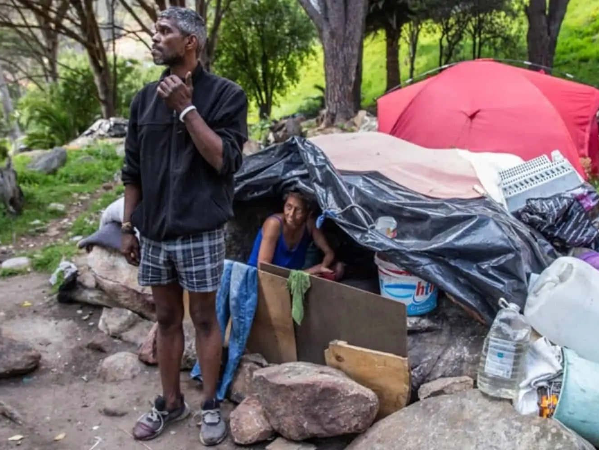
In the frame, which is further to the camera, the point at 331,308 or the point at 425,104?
the point at 425,104

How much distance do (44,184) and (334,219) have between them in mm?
6252

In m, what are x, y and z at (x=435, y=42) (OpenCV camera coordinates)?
(4.03, -5.40, 18.70)

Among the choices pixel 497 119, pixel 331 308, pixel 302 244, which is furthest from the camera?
pixel 497 119

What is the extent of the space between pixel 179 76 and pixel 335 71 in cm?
608

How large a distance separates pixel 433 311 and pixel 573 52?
1355cm

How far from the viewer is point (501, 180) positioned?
409 cm

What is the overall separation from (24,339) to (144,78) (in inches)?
592

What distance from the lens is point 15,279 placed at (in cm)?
500

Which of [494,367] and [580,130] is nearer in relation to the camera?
[494,367]

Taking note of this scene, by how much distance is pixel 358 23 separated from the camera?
26.7 feet

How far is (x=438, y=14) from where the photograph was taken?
13633mm

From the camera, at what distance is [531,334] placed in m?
2.86

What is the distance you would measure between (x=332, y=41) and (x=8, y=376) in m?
6.15

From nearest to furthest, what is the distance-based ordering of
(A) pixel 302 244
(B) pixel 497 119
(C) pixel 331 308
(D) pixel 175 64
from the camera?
(D) pixel 175 64
(C) pixel 331 308
(A) pixel 302 244
(B) pixel 497 119

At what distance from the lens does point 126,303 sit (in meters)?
3.98

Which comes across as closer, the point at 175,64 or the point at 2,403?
the point at 175,64

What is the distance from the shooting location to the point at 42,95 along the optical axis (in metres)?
16.0

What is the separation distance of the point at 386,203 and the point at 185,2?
1107 centimetres

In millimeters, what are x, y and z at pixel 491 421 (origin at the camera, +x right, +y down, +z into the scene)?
(740, 758, 2428)

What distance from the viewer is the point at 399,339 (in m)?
2.81

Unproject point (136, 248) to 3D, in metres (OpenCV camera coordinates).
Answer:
(-0.73, 0.11, 2.81)

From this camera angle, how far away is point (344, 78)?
8377 mm
